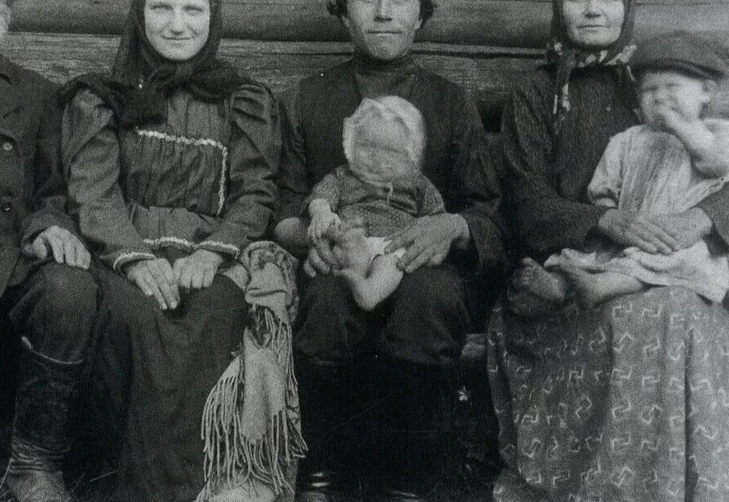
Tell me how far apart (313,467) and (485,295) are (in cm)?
85

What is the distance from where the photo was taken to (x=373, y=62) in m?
3.64

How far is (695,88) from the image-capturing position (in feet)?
10.4

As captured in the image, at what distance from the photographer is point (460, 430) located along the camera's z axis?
148 inches

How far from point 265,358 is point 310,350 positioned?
136 millimetres

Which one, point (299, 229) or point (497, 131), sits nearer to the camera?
point (299, 229)

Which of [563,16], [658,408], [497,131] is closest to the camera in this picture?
[658,408]

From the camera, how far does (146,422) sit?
9.71 feet

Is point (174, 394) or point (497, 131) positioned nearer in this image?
point (174, 394)

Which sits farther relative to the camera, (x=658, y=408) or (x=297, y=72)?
(x=297, y=72)

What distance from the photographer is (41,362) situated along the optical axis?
3.00 metres

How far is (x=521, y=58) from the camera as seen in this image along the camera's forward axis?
13.8 ft

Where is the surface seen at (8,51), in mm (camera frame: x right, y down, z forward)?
(-1372, -770, 3931)

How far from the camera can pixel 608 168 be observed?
3.35 m

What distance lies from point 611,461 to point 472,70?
176 cm

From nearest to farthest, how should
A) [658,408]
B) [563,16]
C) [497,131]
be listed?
[658,408] < [563,16] < [497,131]

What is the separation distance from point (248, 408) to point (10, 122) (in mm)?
1212

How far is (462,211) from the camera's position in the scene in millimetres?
3514

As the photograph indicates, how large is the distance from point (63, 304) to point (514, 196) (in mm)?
1492

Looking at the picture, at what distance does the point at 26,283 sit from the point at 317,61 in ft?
5.15

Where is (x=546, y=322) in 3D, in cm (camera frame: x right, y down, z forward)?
(56, 22, 328)

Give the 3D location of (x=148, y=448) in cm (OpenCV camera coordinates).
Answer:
(-62, 57, 296)

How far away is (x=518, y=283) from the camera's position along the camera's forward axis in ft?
10.9
